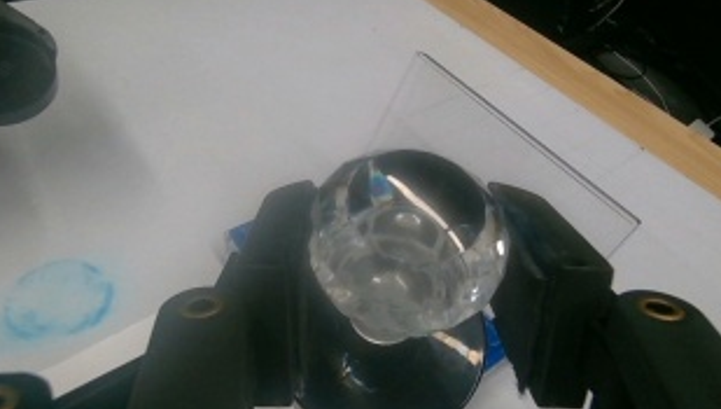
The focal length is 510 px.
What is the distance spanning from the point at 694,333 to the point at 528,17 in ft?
5.436

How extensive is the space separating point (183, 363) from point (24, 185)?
0.952 ft

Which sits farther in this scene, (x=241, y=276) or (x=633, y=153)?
(x=633, y=153)

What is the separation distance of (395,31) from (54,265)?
33.3cm

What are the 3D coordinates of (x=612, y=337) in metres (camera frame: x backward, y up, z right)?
(-0.070, -0.018, 0.035)

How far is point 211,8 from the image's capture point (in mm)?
447

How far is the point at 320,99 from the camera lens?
1.248 ft

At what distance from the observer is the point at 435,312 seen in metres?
0.082

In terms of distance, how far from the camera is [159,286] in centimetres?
25.9

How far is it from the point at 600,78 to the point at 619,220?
329 mm

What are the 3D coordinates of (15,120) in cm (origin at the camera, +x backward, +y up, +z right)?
(-25.4, 4.3, -17.5)

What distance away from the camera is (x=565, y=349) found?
0.256 feet

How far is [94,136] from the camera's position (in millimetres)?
325

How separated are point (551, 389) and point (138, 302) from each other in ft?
0.729

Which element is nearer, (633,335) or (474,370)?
(633,335)

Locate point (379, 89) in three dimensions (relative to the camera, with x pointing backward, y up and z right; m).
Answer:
(-0.397, 0.089, 0.015)

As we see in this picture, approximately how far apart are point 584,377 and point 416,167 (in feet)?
0.141

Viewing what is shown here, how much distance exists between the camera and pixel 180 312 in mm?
70

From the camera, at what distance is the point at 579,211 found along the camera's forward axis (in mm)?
222

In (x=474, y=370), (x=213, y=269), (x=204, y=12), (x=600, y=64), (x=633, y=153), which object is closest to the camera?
(x=474, y=370)

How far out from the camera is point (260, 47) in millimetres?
416

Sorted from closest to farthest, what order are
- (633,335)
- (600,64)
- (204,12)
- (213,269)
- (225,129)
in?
1. (633,335)
2. (213,269)
3. (225,129)
4. (204,12)
5. (600,64)
